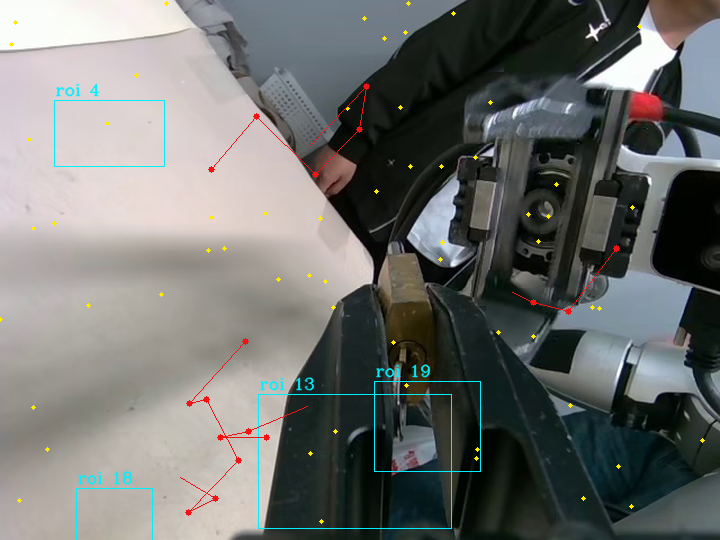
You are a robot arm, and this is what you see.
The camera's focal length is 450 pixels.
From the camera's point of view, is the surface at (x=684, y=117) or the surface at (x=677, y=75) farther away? surface at (x=677, y=75)
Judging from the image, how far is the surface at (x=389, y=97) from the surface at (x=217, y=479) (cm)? 70.5
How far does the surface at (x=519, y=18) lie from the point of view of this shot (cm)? 70.2
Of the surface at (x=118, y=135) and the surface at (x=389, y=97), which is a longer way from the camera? surface at (x=389, y=97)
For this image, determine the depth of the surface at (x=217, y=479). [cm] 23.5
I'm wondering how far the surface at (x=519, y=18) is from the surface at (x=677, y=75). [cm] 39.7
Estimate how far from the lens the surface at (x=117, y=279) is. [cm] 24.3
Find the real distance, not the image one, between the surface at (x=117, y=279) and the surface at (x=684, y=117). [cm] 27.7
